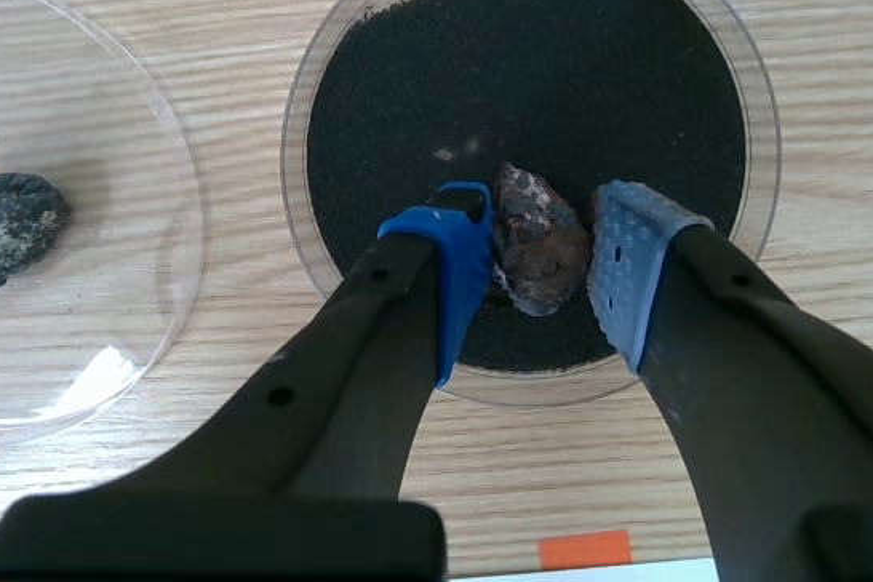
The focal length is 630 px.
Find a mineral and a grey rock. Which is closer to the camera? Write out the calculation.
Mineral: at (539, 248), depth: about 14.8 cm
Grey rock: at (8, 227), depth: about 11.4 cm
Depths: 11.4 < 14.8
Answer: grey rock
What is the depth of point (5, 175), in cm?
11.5
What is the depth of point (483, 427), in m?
0.14
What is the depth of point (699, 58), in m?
0.12
